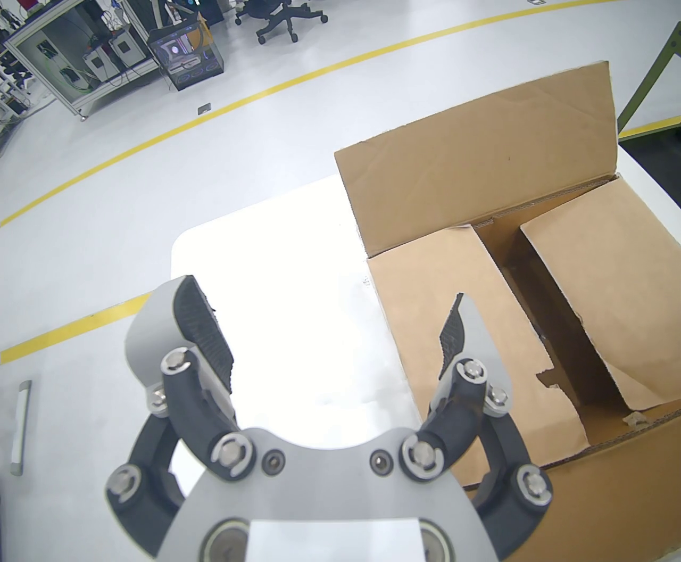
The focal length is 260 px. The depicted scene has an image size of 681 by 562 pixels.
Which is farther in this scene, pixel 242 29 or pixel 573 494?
pixel 242 29

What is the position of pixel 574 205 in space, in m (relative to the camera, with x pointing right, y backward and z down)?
(0.286, -0.281, -0.092)

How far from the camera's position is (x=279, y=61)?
2066 millimetres

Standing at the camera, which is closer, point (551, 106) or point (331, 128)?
point (551, 106)

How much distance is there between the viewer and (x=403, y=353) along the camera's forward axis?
25.1 cm

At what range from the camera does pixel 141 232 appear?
155.1 centimetres

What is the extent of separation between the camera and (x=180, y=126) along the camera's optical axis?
6.386ft

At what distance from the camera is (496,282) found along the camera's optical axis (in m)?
0.25

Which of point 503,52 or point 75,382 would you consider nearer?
point 75,382

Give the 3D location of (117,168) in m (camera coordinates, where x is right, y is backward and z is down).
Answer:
(-1.685, -1.900, -0.901)

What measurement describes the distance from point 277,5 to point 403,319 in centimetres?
329.7

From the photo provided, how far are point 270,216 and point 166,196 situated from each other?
4.898 ft

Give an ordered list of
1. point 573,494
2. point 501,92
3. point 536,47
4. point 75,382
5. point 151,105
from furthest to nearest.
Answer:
point 151,105, point 536,47, point 75,382, point 501,92, point 573,494

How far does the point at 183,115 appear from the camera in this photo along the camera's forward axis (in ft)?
6.59

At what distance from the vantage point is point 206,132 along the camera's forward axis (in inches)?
72.55

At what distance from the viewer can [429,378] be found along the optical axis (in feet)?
0.77

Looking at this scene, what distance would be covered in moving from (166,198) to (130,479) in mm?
1974

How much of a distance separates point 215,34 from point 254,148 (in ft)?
7.51

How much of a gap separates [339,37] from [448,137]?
264.1 cm

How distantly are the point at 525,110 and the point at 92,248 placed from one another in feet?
7.30

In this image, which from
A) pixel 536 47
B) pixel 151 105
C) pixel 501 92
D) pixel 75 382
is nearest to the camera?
pixel 501 92

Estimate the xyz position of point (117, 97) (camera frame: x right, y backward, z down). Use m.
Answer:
(-2.243, -2.459, -1.956)

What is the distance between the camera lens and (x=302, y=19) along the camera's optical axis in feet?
7.67
